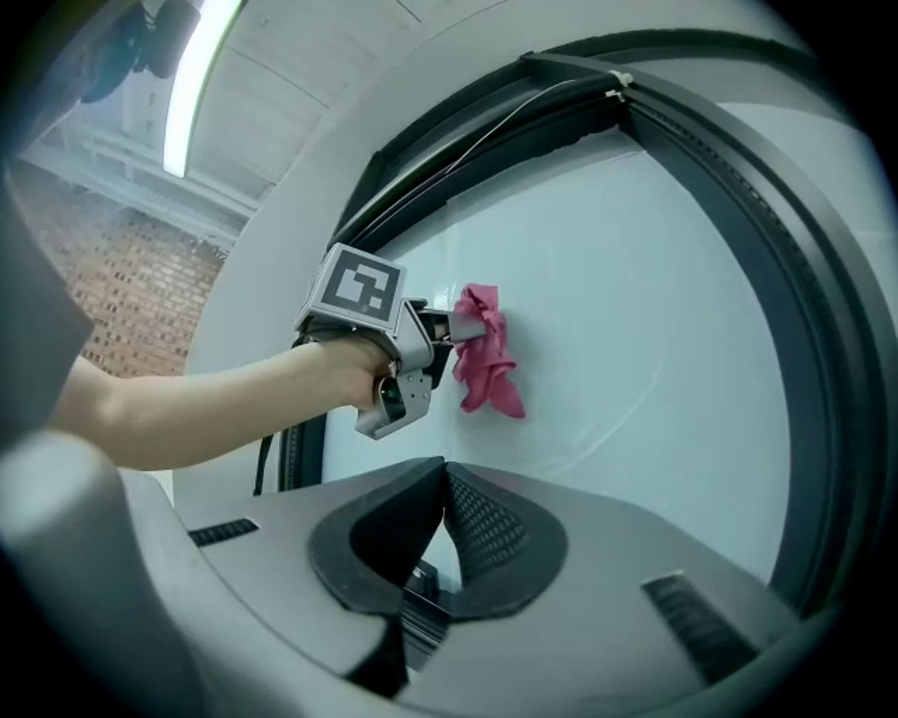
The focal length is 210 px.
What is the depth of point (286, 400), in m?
0.135
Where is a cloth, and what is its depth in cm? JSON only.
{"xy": [487, 369], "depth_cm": 24.0}
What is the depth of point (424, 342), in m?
0.175
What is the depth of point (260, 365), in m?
0.134
